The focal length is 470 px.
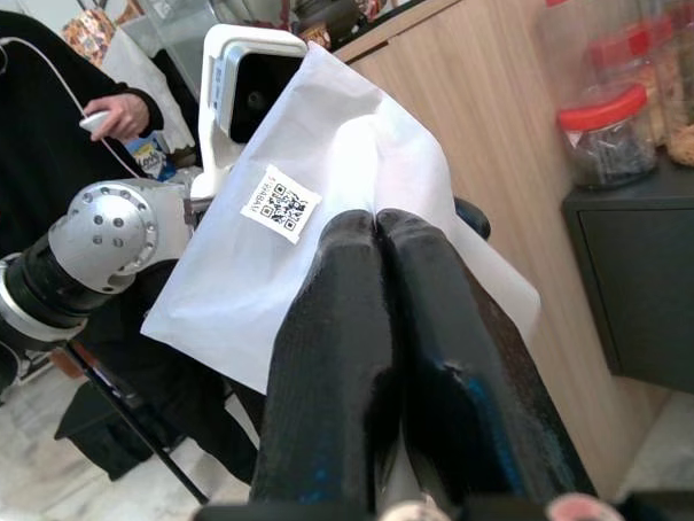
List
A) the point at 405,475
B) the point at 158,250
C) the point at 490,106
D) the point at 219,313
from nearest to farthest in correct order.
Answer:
the point at 405,475
the point at 219,313
the point at 158,250
the point at 490,106

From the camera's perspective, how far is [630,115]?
0.615 m

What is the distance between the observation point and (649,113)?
2.098 feet

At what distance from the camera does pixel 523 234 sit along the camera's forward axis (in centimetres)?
64.5

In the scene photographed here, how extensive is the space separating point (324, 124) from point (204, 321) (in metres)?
0.060

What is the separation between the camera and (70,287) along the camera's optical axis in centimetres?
26.6

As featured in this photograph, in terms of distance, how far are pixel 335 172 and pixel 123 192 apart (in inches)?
6.94

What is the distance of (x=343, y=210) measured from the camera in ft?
0.366

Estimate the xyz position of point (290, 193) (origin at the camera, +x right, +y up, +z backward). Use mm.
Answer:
(-14, 17, -116)

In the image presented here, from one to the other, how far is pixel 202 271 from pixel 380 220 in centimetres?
4.6

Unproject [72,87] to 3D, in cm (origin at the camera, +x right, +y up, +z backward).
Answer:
(-51.6, 32.5, -85.7)

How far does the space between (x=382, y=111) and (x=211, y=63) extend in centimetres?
9.1

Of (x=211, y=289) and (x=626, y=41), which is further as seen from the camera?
(x=626, y=41)

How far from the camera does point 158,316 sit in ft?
0.362

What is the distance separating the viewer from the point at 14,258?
28.2cm

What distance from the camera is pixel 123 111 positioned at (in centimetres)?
88.4

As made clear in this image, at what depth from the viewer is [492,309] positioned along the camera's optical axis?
2.60 inches

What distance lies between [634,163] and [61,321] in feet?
2.288

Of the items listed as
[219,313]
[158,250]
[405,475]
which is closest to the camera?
[405,475]

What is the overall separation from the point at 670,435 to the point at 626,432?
0.313 ft

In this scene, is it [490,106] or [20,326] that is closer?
[20,326]

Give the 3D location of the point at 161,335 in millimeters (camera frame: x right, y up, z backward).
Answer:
(-44, -18, -110)
